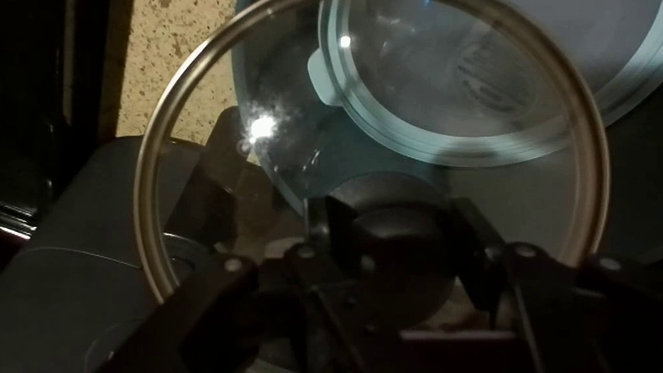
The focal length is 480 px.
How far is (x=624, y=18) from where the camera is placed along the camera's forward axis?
0.953 feet

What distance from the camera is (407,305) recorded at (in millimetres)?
163

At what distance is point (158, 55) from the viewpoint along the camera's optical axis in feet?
1.29

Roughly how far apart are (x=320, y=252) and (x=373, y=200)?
1.71 inches

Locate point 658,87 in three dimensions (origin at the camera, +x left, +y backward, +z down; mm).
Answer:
(-204, -313, -62)

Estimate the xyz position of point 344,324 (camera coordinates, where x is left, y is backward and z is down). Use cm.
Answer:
(-0.2, -9.1, 2.6)

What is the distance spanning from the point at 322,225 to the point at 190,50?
29.4 cm

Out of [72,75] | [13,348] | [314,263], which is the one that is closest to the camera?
[314,263]

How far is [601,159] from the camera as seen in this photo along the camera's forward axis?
206 millimetres

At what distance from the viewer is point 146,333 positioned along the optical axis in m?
0.09

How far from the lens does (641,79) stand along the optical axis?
311mm

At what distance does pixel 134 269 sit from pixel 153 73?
0.18 metres

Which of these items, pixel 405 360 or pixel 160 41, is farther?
pixel 160 41

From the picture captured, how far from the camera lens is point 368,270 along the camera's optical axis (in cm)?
15.8

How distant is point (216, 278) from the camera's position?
0.367ft

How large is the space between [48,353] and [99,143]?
23.6cm

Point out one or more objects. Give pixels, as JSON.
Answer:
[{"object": "lid", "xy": [287, 156]}]

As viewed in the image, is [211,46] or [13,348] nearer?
[211,46]
